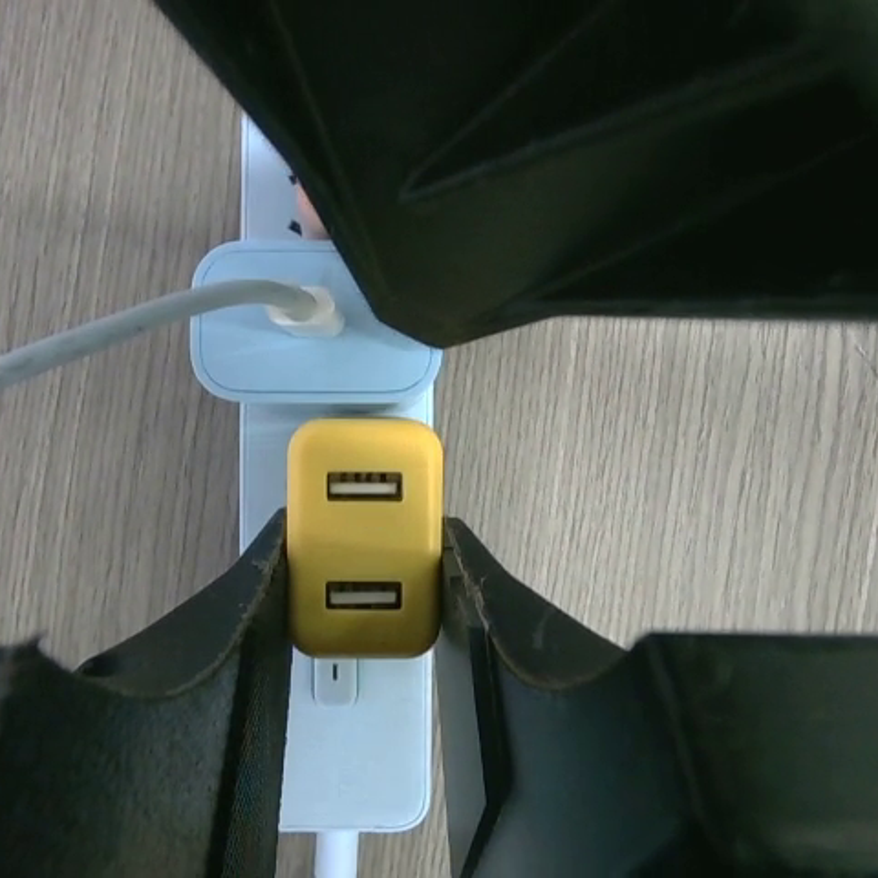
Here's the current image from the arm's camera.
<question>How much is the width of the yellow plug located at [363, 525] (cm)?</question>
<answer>2.5 centimetres</answer>
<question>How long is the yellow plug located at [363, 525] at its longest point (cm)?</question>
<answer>3.9 centimetres</answer>
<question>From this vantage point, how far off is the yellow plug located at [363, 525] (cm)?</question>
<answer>11.8 centimetres</answer>
